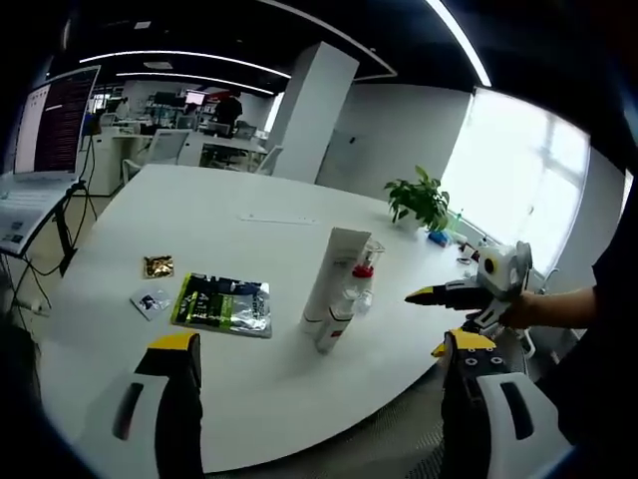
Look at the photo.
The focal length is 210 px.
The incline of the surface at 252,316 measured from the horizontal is 1°.
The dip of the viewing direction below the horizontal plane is 25°.
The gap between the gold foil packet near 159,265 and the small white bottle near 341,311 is 279 mm.
